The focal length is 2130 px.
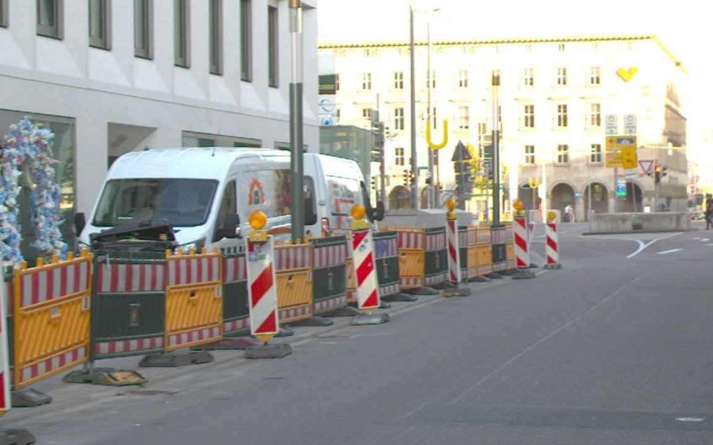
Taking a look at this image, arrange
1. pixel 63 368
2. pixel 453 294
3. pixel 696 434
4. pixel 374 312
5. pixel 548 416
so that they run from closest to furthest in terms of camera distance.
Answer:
pixel 696 434, pixel 548 416, pixel 63 368, pixel 374 312, pixel 453 294

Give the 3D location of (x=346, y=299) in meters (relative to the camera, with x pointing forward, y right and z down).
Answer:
(28.33, -0.13, 1.01)

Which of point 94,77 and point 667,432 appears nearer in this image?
point 667,432

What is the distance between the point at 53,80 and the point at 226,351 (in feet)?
45.5

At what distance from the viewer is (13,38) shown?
32971 millimetres

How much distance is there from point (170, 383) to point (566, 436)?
608 centimetres

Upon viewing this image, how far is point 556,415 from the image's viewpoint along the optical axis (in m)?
15.6

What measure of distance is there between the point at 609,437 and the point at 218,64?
30.7 metres

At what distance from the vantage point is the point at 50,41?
3430 cm

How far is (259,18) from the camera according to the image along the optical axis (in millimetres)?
46964

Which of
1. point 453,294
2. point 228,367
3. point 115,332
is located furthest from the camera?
point 453,294

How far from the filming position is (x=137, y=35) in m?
39.1

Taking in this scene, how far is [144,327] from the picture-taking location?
19949 mm

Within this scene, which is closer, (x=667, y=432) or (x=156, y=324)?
(x=667, y=432)

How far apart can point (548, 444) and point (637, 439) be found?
0.80 m

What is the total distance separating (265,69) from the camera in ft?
160

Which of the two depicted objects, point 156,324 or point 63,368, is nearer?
point 63,368

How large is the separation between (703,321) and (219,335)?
7548mm

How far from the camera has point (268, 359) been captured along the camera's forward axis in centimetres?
2201

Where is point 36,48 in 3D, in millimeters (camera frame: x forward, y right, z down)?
(33975, -5101, -2768)

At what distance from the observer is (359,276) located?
29.3 metres

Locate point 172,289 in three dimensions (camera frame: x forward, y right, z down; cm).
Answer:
(2060, -179, 65)

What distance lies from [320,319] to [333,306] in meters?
0.38
